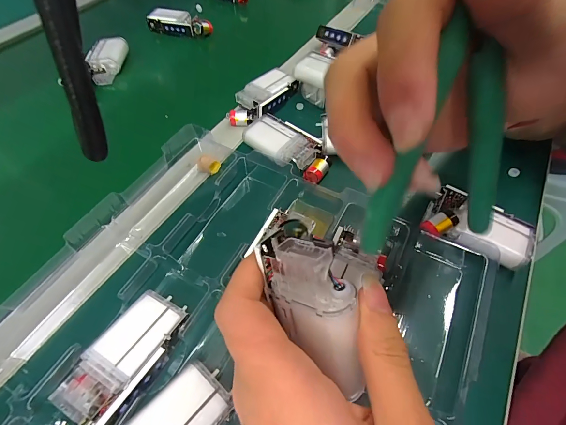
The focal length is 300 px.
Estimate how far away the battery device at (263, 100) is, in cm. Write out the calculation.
Edge pixels: (229, 121), (298, 80)
Physical span ≈ 9.5 cm
Apparent span = √((298 − 229)² + (121 − 80)²) = 80 px
Distance from the camera = focal length × physical span / apparent span = 300 × 9.5 / 80 = 35.6 cm
